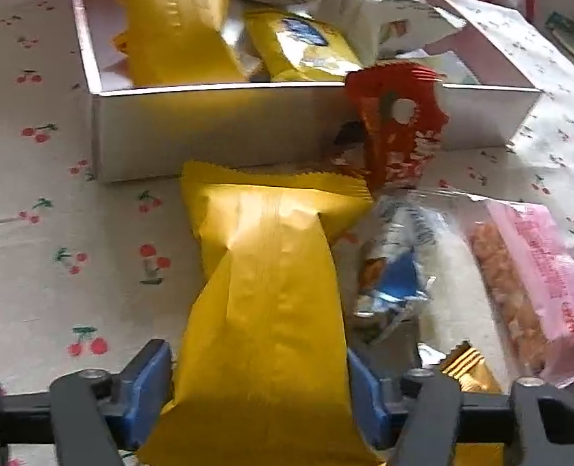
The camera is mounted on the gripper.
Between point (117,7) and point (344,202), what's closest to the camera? Point (344,202).
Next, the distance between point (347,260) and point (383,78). 0.074 meters.
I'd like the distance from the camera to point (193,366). 0.126 meters.
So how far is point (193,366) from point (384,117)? 0.126 meters.
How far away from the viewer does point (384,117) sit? 0.200 meters.
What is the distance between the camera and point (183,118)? 0.193 meters.
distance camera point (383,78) 0.195 meters.
